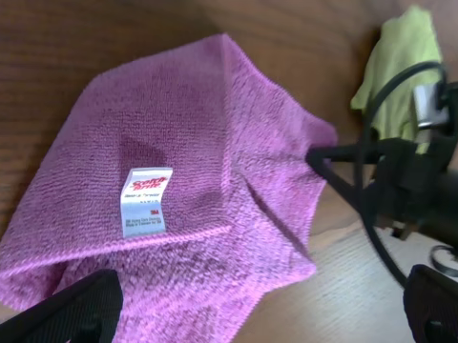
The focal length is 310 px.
Which side of the white tag at pixel (147, 180) would you tap to send it away from the middle of the picture, left or right?

Right.

If the white tag at pixel (147, 180) were pushed to the right in the image, would it end up nearer the photo's centre?

Yes.

